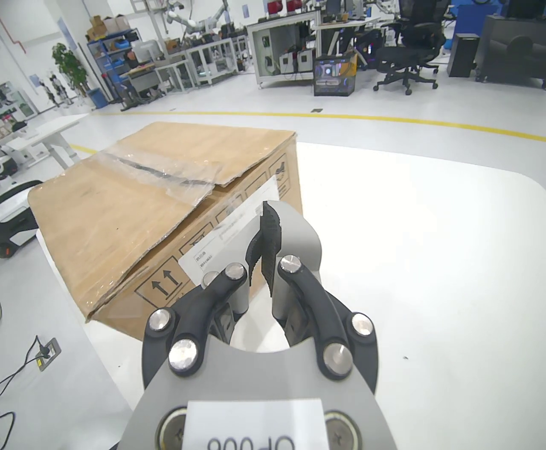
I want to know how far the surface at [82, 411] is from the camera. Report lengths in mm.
696

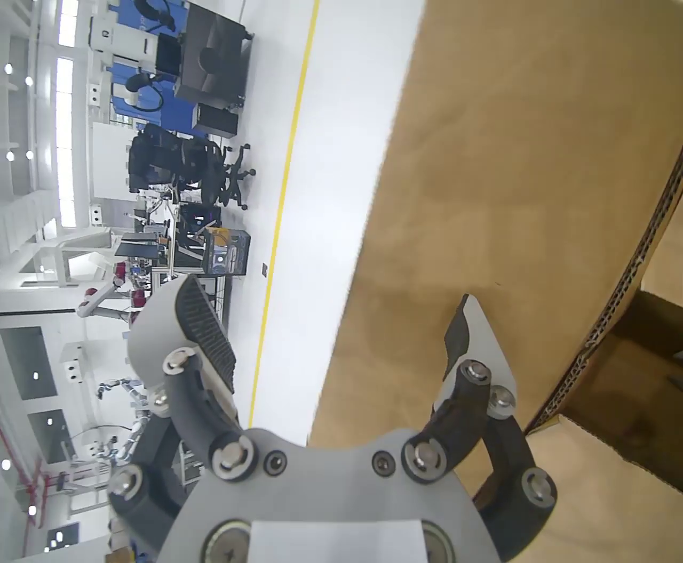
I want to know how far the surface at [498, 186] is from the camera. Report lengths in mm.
112

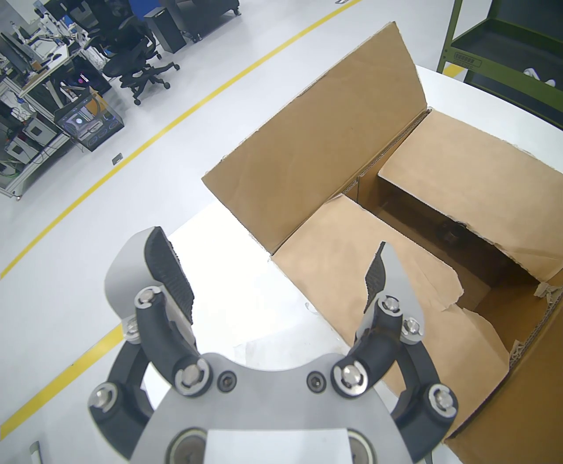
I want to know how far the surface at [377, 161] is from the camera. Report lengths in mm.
282

